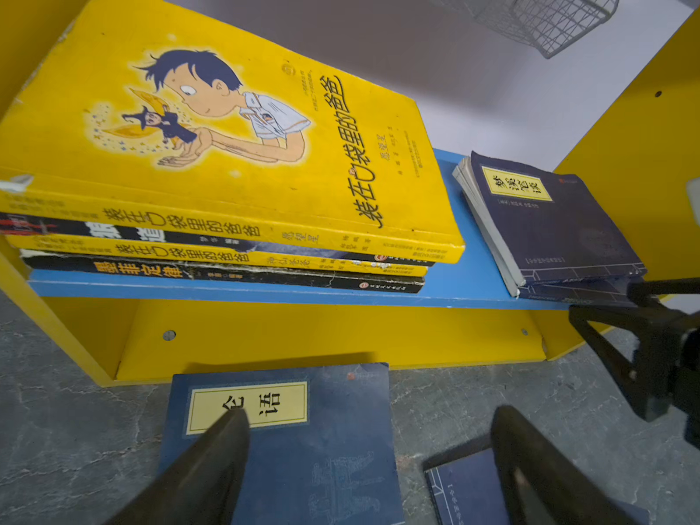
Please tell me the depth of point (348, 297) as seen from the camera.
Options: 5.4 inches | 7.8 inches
7.8 inches
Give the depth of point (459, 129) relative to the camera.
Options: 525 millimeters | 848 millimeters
525 millimeters
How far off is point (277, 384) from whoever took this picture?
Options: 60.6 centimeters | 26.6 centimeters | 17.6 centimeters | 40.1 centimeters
26.6 centimeters
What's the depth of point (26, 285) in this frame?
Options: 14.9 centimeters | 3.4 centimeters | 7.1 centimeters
14.9 centimeters
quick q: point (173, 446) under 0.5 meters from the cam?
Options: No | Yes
Yes
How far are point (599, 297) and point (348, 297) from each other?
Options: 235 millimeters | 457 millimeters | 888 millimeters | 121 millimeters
235 millimeters
